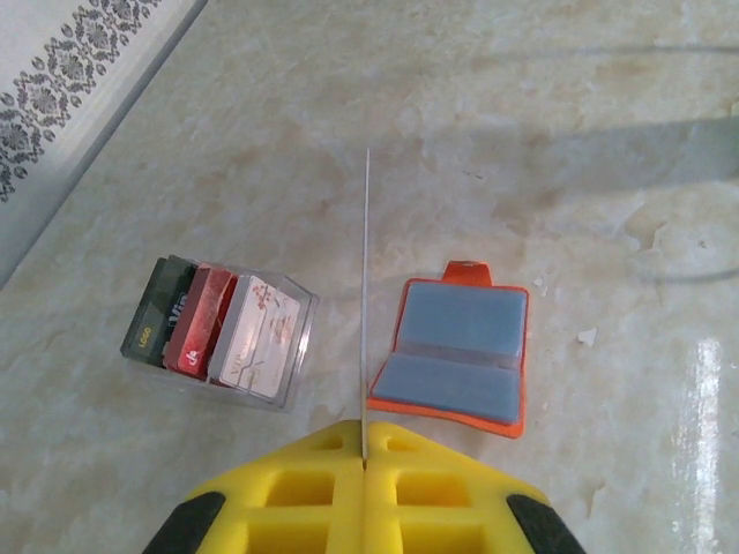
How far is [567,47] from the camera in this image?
19.05 inches

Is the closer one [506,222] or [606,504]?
[606,504]

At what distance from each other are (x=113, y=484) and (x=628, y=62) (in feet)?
2.040

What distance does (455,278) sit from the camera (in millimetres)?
383

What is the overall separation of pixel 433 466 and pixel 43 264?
1.916 feet

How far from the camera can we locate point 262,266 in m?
0.443

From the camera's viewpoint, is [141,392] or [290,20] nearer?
[141,392]

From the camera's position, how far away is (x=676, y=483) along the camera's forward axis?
287 mm

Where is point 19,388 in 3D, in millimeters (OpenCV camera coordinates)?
(-338, 106, 442)

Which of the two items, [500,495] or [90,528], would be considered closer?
[500,495]

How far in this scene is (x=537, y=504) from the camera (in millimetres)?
61

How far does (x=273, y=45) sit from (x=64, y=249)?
14.63 inches

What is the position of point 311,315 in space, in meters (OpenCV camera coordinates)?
(-0.045, 0.031, 0.402)

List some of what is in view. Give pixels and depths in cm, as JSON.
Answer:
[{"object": "upright cards", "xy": [191, 329], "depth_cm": 34.7}, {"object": "card", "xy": [263, 336], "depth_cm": 36.9}]

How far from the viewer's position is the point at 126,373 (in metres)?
0.422

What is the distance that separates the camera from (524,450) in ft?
1.037

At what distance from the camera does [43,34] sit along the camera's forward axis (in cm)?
53.4

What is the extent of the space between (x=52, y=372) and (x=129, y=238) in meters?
0.157
